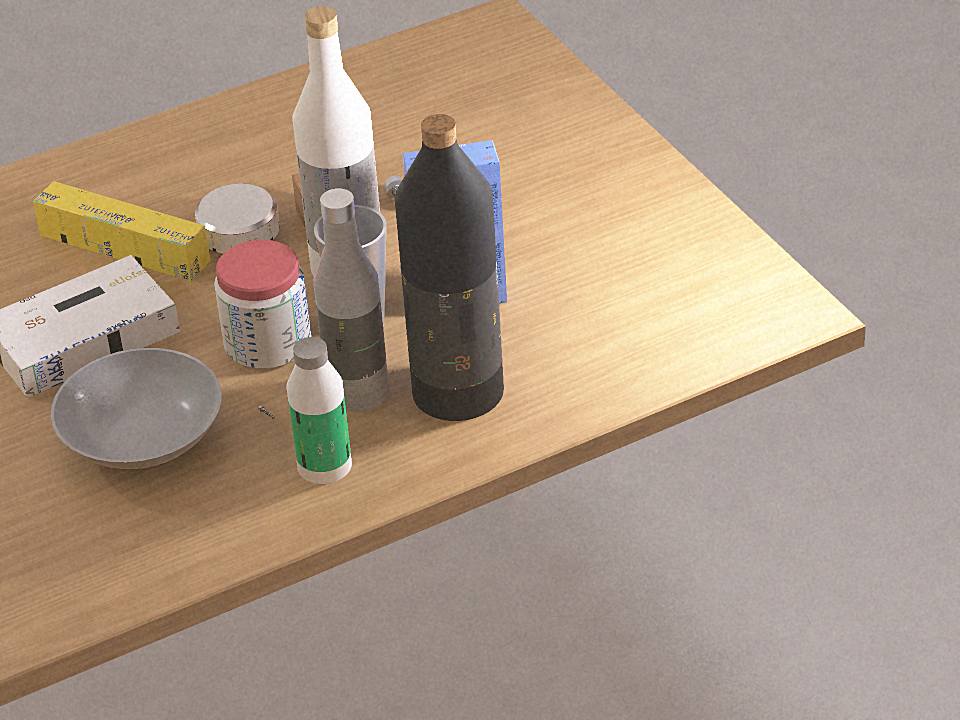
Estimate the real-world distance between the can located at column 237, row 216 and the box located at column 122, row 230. about 0.12 meters
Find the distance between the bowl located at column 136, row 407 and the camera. about 2.30 meters
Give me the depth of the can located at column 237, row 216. about 2.47 meters
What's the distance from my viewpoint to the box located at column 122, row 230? about 2.45 meters
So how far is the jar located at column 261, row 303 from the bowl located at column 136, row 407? about 0.16 meters
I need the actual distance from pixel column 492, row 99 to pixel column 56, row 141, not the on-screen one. about 1.60 meters
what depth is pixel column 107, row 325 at about 2.35 meters
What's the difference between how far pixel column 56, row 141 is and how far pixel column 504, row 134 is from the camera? about 1.47 meters
